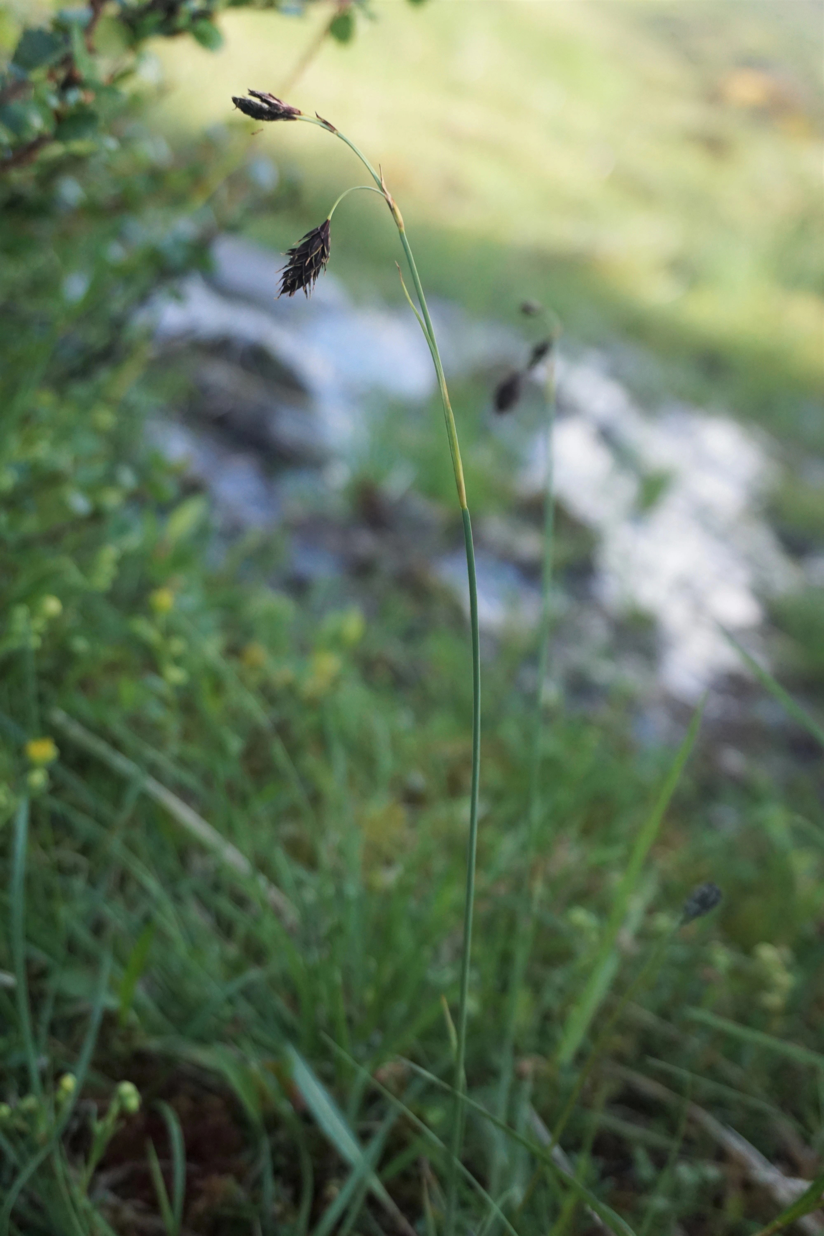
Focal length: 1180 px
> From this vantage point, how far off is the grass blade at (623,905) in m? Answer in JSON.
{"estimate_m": 0.311}
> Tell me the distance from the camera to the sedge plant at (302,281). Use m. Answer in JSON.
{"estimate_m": 0.205}
